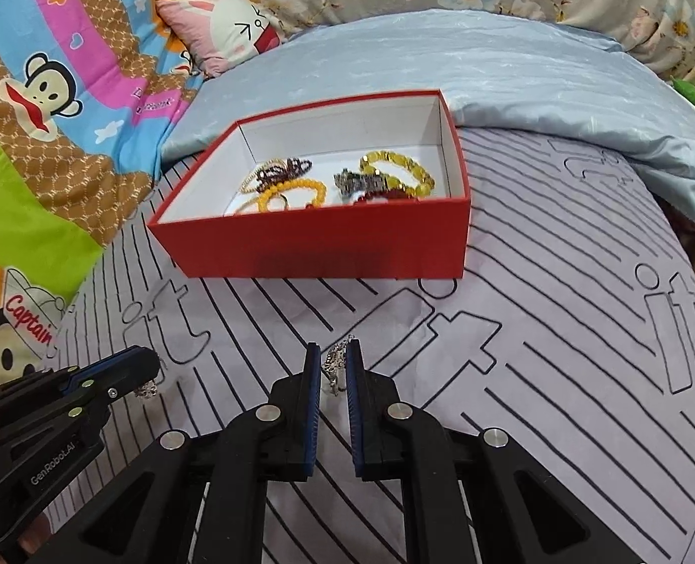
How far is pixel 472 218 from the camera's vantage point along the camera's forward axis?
22.2cm

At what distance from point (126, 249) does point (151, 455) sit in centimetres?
34.3

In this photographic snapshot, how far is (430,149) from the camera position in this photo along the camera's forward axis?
0.966ft

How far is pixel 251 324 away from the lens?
0.678 feet

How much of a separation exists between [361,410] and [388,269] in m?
0.127

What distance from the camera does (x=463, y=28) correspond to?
0.597 meters

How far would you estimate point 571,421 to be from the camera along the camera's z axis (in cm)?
12.2

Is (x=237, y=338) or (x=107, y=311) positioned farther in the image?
(x=107, y=311)

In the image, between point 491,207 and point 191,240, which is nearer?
point 191,240

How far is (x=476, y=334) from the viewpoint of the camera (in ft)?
0.554

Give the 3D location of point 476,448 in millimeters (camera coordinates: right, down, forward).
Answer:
(33, 42, 66)

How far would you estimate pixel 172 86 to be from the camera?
1.692 ft

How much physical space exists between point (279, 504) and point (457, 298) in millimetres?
160

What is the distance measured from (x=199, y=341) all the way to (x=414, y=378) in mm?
152

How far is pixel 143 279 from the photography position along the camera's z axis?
266mm

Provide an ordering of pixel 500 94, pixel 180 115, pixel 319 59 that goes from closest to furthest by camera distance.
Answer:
1. pixel 500 94
2. pixel 180 115
3. pixel 319 59

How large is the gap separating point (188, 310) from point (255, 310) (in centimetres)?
6.5

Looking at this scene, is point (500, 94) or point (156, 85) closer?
point (500, 94)

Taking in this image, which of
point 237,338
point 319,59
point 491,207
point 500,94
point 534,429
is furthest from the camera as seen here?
point 319,59

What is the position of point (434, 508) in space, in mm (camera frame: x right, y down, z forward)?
(17, 43, 46)

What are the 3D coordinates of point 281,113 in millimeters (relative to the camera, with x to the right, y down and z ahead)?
(-69, -181, 294)

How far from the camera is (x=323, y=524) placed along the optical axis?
0.401 feet

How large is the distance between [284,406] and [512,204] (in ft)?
0.748
